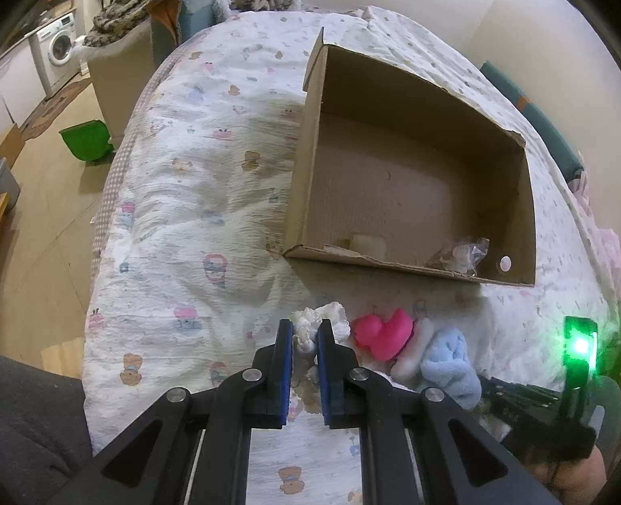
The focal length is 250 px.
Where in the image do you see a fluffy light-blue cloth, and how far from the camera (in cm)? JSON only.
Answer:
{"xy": [447, 361], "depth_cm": 16.9}

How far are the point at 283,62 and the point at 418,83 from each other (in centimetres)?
35.4

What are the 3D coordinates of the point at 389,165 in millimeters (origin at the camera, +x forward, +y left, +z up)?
(273, -94, 104)

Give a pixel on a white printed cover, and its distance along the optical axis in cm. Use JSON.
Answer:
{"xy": [186, 229], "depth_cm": 20.3}

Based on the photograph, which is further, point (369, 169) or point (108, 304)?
point (369, 169)

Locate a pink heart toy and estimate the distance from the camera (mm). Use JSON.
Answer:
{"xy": [384, 336], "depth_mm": 189}

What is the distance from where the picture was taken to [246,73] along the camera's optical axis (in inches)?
13.24

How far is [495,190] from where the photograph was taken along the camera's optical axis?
0.890 ft

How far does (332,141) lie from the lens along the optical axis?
0.260 meters

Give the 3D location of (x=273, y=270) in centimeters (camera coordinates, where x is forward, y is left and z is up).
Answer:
(21.2, 3.2, -1.6)

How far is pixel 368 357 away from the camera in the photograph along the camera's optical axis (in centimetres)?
20.4

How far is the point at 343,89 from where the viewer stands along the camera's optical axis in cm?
21.3

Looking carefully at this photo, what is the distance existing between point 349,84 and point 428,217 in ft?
0.584

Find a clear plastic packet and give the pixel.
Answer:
(464, 251)

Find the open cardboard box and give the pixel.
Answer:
(303, 180)

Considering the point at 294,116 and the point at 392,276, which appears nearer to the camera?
the point at 392,276

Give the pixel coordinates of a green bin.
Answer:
[88, 143]

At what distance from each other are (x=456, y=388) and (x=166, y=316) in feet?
0.804

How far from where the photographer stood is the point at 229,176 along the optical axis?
0.248m

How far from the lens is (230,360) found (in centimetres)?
17.5

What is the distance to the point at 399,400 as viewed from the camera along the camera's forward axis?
2.56 inches

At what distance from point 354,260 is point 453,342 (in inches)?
4.70

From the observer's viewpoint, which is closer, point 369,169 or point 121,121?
point 369,169
